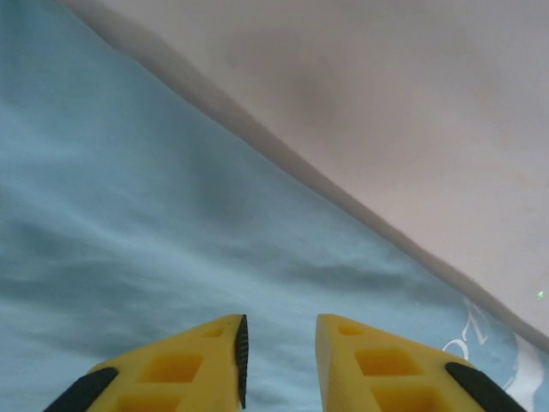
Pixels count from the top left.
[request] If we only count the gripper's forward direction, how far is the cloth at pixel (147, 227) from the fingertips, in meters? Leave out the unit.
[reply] 0.046
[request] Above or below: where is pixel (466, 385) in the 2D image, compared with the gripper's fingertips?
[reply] below
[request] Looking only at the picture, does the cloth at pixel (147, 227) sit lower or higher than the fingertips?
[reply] higher
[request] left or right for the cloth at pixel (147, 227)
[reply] left
